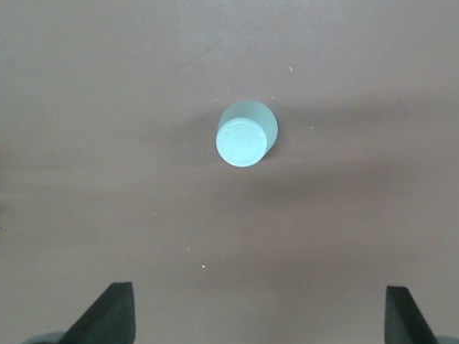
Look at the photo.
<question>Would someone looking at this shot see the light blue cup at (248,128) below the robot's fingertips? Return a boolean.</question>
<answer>False</answer>
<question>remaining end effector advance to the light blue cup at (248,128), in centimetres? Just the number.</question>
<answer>31.0</answer>
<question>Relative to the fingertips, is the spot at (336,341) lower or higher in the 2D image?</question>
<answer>Lower</answer>
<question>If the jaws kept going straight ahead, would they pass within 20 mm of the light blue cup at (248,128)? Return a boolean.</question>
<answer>False</answer>
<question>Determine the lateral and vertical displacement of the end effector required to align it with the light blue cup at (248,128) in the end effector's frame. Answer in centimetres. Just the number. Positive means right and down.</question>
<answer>(-3.3, -3.8)</answer>
